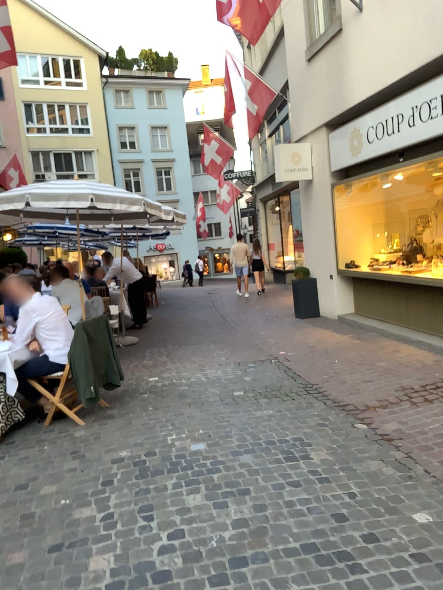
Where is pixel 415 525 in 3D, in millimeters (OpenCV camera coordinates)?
(966, 1176, 2445)

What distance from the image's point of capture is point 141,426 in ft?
13.2

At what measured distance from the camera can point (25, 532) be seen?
2.62 metres

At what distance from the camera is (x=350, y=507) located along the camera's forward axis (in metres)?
2.62

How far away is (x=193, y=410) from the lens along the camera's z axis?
4.31 meters

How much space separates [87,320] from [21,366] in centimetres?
67

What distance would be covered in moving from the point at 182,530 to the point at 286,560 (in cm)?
56

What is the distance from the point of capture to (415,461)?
317cm

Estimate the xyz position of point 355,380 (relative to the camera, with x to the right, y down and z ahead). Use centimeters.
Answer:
(131, 89, 479)

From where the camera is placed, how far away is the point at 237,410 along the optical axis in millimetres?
4246

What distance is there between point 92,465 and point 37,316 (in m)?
1.55

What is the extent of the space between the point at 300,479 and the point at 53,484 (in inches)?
61.6

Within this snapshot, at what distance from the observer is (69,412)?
4117mm

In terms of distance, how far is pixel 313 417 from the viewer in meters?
4.00

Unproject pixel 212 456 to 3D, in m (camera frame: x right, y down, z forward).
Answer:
(-0.06, 1.13, 3.32)

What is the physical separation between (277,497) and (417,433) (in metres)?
1.36

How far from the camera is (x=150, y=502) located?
9.13 ft
